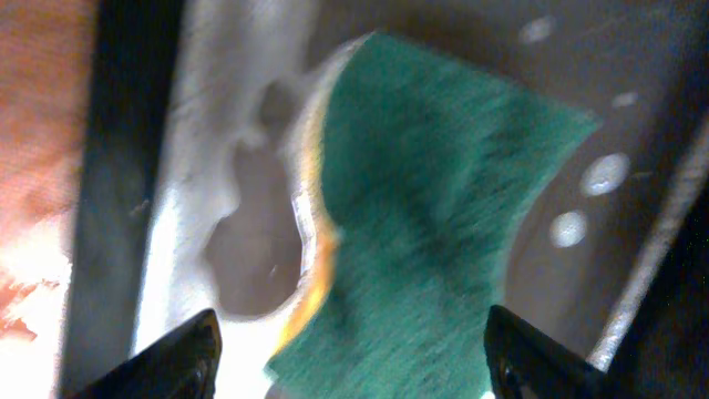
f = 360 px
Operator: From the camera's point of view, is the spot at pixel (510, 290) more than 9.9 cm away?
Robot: yes
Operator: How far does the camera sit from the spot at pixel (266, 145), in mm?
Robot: Maybe 131 mm.
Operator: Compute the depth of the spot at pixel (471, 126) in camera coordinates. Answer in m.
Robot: It's about 0.12 m away.
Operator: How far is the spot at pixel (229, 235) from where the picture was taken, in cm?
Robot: That's 14 cm.
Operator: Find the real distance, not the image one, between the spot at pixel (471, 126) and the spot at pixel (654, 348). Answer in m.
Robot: My estimate is 0.12 m.
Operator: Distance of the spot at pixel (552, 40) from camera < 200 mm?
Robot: yes
